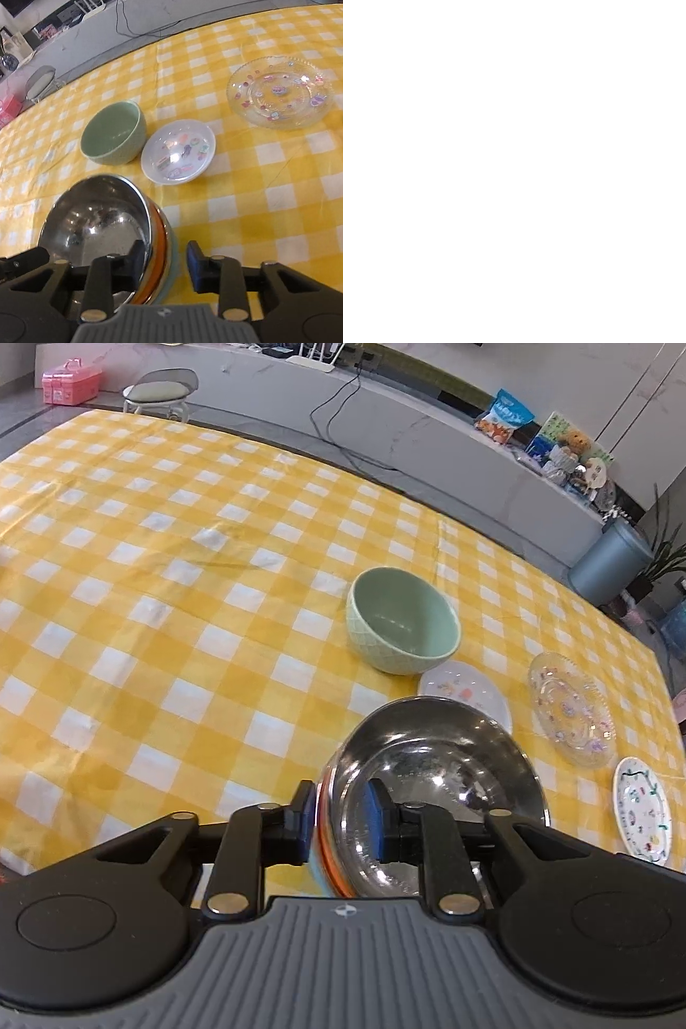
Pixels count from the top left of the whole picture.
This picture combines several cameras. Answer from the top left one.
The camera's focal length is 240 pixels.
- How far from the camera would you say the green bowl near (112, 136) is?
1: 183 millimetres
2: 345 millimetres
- 2
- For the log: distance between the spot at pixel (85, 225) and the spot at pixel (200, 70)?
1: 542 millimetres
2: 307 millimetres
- 2
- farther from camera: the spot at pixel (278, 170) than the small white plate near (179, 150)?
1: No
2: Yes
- 1
